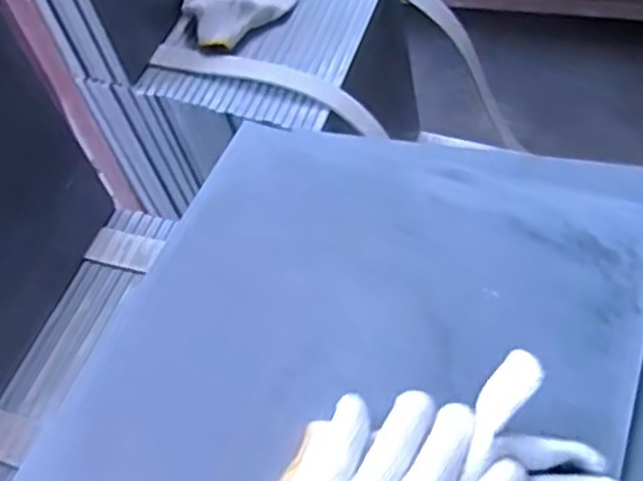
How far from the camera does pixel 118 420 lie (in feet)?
1.546

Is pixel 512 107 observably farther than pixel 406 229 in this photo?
Yes

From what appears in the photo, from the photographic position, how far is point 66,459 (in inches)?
18.04

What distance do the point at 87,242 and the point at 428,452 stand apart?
1.396ft

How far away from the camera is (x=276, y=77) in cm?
85.5

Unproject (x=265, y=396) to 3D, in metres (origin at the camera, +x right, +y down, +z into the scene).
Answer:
(-0.034, 0.094, 0.481)

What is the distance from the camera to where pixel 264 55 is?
34.95 inches

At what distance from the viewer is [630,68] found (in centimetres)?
151.3

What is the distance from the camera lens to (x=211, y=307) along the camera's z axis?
498mm

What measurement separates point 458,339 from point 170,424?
18.2 centimetres

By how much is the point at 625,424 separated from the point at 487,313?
0.323 ft

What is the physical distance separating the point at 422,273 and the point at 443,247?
0.024 m

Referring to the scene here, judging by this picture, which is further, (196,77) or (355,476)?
(196,77)

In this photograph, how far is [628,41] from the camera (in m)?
1.548

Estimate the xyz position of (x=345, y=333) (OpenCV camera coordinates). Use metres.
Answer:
(0.015, 0.058, 0.496)

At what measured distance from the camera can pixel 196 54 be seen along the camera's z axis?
0.871 metres

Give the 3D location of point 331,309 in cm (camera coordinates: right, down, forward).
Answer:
(0.6, 4.4, 50.3)

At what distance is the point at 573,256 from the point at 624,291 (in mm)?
37

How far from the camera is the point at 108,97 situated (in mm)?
877

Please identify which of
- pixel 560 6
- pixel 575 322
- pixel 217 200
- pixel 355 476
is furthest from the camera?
pixel 560 6

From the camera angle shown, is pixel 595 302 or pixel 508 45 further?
pixel 508 45

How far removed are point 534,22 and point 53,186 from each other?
3.769 feet

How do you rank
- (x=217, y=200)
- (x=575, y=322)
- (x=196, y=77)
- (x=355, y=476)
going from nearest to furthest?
(x=355, y=476) < (x=575, y=322) < (x=217, y=200) < (x=196, y=77)
